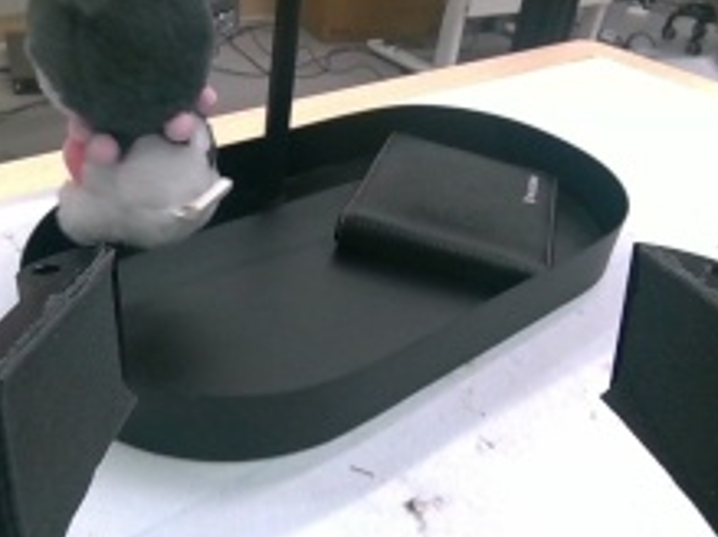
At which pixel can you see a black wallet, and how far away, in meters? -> (x=454, y=211), 0.351 metres
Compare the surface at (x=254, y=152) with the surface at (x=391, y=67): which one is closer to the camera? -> Depth-wise, of the surface at (x=254, y=152) and the surface at (x=391, y=67), the nearer is the surface at (x=254, y=152).
